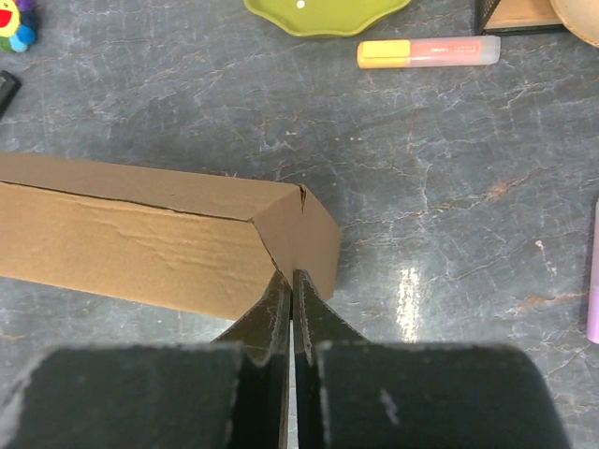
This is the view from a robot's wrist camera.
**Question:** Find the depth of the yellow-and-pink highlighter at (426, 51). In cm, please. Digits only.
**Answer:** 31.1

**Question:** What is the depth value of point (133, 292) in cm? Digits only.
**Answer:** 18.2

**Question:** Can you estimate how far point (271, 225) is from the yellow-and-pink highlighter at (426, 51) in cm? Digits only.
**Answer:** 24.7

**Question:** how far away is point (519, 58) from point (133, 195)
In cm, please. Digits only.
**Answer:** 32.8

